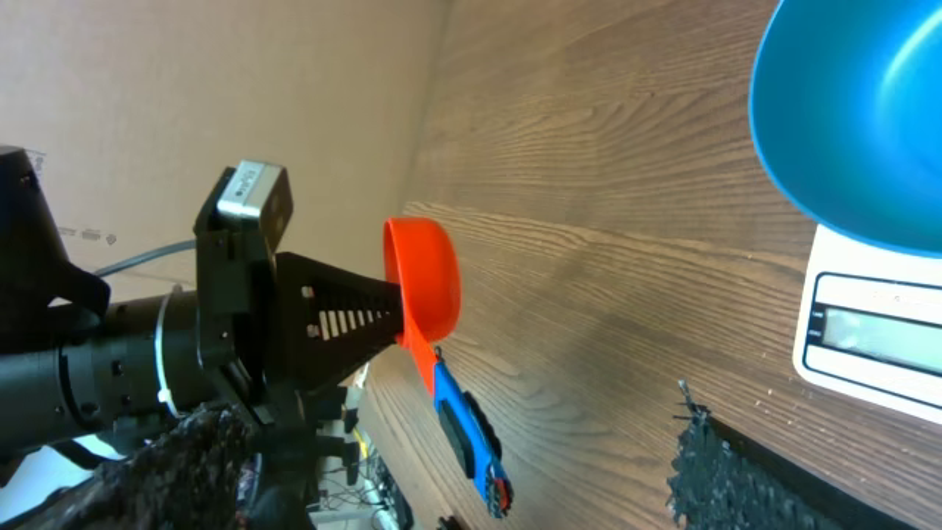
To line the gripper up with the small white scale at [869, 336], it needs to move 0.203 m to the right.
Taken left-right from the claw, the blue bowl at [845, 94] is located 0.188 m to the right.
The TCP, moving up or down in the tool frame to center on the blue bowl at [845, 94], needs to go 0.049 m up.
The forward distance from the fingertips along the tool axis to the small white scale at [869, 336] is 0.133 m.
